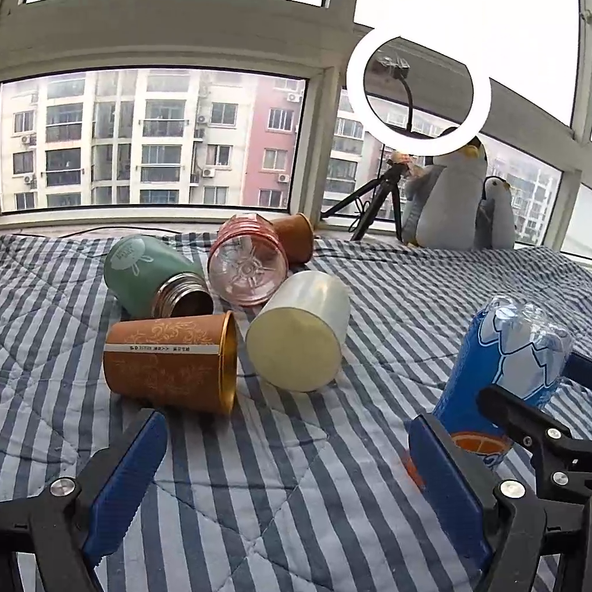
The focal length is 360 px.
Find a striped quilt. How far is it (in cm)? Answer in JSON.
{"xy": [285, 538], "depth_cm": 16.6}
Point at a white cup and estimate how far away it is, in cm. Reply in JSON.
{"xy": [294, 341], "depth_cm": 25.7}
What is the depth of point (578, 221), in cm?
104.4
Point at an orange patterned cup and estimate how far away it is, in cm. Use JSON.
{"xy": [181, 362], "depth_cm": 20.7}
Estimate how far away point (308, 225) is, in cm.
47.2
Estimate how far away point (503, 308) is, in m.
0.167
